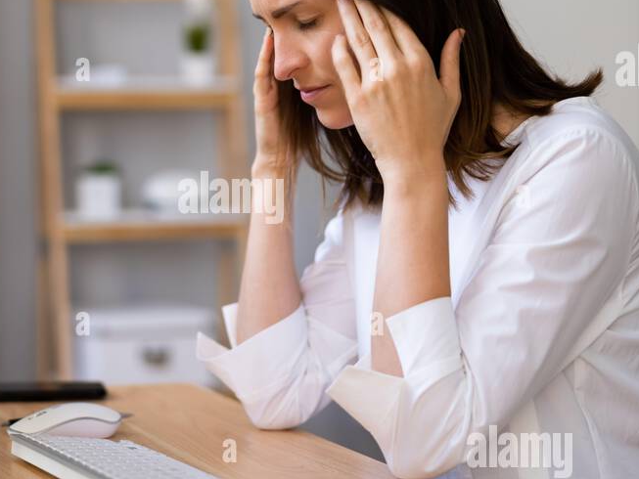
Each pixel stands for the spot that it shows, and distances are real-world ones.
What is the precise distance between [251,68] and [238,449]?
2.31m

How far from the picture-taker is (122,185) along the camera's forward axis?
3.46 m

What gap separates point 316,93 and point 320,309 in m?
0.31

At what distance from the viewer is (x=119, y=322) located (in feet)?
10.2

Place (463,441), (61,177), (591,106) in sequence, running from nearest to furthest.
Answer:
(463,441) < (591,106) < (61,177)

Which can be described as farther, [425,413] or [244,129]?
[244,129]

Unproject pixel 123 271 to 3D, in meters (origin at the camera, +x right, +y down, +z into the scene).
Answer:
(-0.53, 0.09, 3.46)

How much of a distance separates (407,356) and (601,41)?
2.44m

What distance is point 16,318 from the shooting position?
11.0ft

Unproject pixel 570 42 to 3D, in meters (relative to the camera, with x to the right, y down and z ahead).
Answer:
(0.67, -0.52, 3.44)

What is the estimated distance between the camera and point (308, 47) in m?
1.46

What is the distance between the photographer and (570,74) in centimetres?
342

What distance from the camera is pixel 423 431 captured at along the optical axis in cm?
119

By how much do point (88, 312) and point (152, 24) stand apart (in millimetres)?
818

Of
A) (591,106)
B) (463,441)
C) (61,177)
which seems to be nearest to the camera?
(463,441)

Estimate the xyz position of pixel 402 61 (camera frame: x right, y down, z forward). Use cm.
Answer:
(9, -19, 134)

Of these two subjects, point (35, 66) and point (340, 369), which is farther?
point (35, 66)

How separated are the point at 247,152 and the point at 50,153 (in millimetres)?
557

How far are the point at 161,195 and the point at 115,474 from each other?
2.25 metres

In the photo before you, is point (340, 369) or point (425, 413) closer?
point (425, 413)

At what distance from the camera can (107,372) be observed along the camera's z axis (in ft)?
10.0

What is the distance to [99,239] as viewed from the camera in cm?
317

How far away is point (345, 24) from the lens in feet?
4.59
